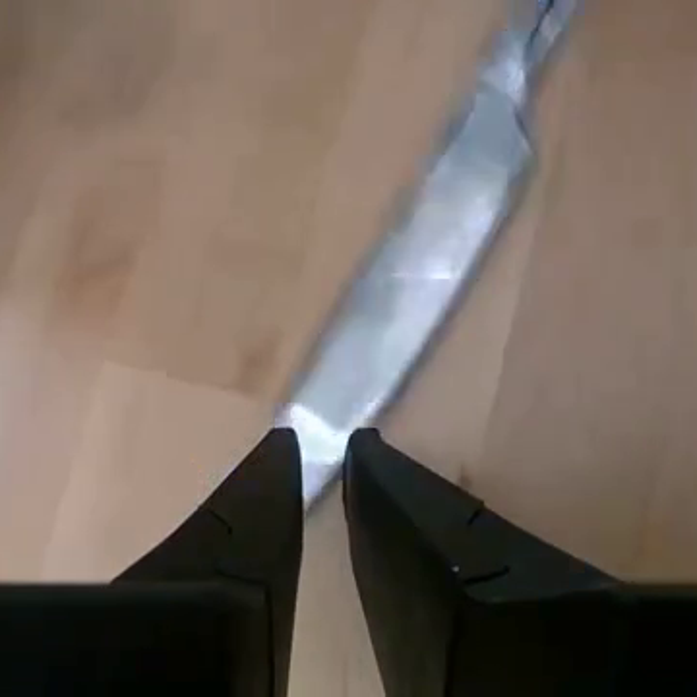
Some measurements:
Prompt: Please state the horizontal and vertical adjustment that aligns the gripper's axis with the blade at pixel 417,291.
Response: 2.2 cm right; 2.3 cm up

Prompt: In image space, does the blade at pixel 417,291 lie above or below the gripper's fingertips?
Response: Above

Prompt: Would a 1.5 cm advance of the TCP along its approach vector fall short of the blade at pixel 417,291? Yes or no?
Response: Yes

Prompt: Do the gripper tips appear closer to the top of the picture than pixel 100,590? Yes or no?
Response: Yes

